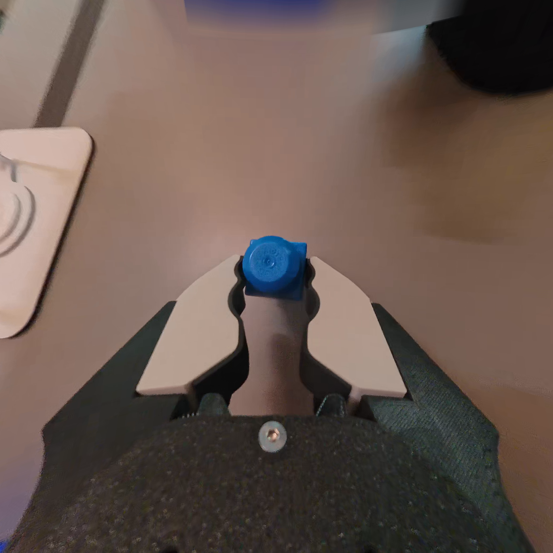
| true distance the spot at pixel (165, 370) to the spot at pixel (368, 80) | 26 cm |
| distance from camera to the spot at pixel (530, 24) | 16 cm |
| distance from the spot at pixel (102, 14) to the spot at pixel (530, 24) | 45 cm |
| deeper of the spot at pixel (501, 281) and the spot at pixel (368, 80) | the spot at pixel (368, 80) |
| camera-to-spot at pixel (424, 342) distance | 15 cm |
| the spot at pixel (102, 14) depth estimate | 30 cm |
